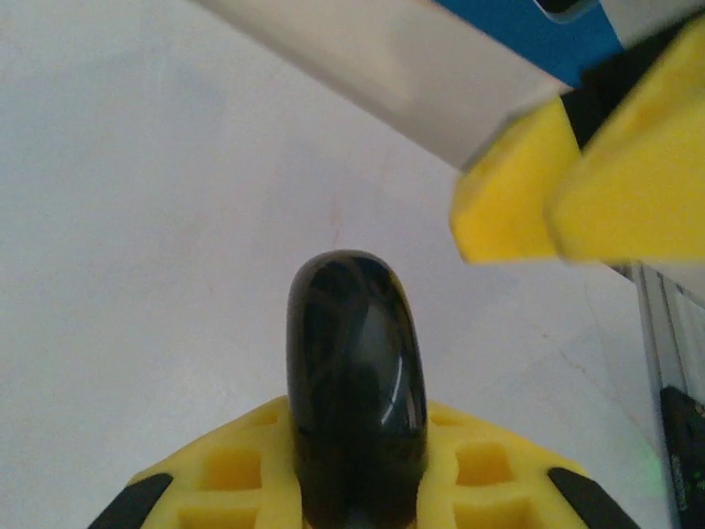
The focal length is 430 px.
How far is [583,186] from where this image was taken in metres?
0.082

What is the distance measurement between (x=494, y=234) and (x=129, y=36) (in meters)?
0.459

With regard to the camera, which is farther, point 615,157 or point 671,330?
point 671,330

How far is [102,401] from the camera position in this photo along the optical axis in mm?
214

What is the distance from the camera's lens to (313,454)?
0.060 m

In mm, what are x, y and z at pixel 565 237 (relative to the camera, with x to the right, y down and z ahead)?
(43, -5, 86)

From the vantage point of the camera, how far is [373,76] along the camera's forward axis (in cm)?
55.7

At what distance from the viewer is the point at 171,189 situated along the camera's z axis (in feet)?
1.060

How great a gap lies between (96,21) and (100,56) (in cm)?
6.5

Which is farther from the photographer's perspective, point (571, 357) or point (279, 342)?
point (571, 357)

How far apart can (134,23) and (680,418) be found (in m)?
0.646

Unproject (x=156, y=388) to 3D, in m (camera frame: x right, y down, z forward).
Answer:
(-0.104, 0.067, 0.228)

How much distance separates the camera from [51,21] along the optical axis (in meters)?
0.397

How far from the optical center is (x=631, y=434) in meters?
0.345

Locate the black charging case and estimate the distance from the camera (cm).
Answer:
(355, 375), 5.8 cm

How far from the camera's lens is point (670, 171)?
0.075 m

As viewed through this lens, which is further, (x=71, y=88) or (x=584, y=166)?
(x=71, y=88)

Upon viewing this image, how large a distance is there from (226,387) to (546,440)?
0.745 ft
